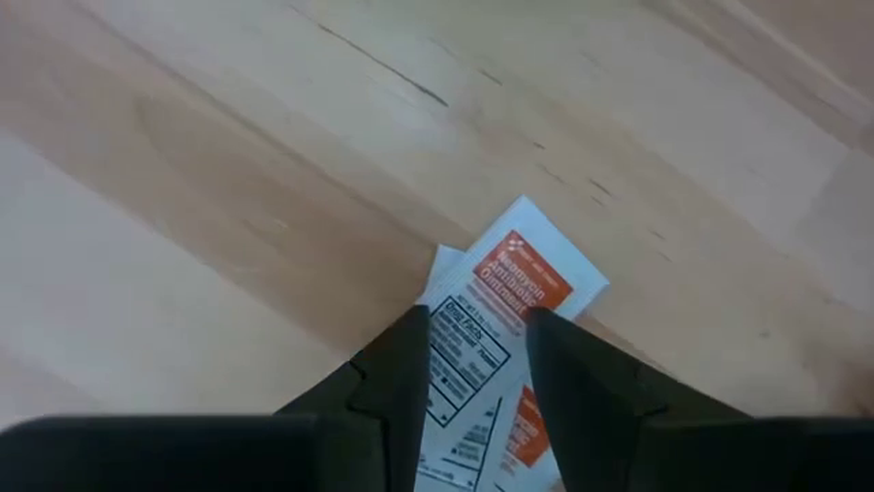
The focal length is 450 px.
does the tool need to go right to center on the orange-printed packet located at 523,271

yes

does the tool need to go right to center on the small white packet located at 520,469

yes

